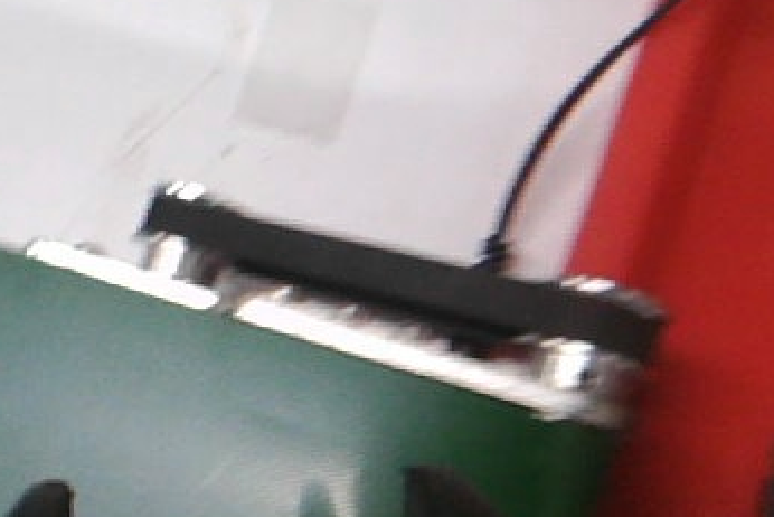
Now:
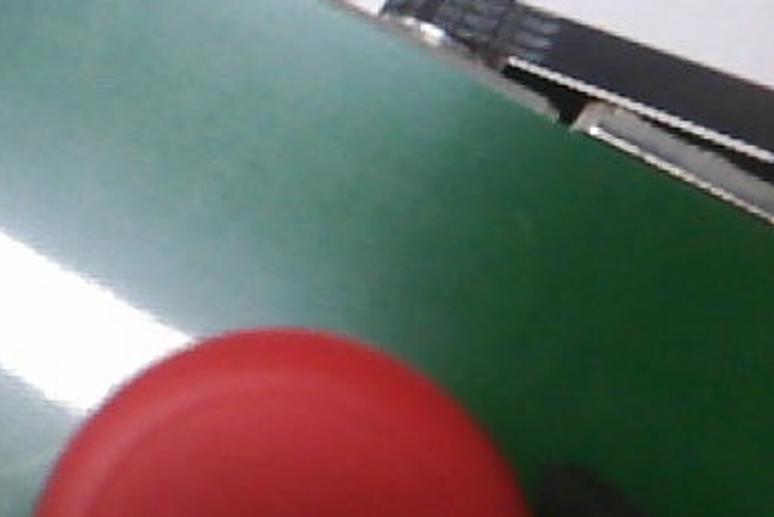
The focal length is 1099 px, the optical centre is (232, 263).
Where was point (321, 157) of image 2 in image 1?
[70, 377]
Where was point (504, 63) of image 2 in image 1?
[221, 259]
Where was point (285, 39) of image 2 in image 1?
[32, 297]
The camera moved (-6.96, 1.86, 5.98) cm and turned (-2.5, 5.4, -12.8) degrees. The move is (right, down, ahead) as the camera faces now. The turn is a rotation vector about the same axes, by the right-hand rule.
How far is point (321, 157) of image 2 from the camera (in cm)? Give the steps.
Same point in image 1: (70, 377)
Lens distortion: small
Without the rotation = (70, 377) rotated by (2.5, -5.4, 12.8) degrees = (-53, 280)
Shift in x = -53 − 321 = -374 px
Pixels from centre = -53 − 232 = -285 px
Depth = (focal length × move right − pixels from centre × move ahead) / shift = (1099 × (-6.96) − (-285) × 5.98) / (-374) = (-7649.04 − (-1704.3)) / (-374) = -5944.74 / (-374) = 15.9 cm
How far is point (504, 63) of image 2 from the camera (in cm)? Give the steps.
Same point in image 1: (221, 259)
Lens distortion: small
Without the rotation = (221, 259) rotated by (2.5, -5.4, 12.8) degrees = (124, 197)
Shift in x = 124 − 504 = -380 px
Pixels from centre = 124 − 232 = -108 px
Depth = (focal length × move right − pixels from centre × move ahead) / shift = (1099 × (-6.96) − (-108) × 5.98) / (-380) = (-7649.04 − (-645.84)) / (-380) = -7003.2 / (-380) = 18.4 cm
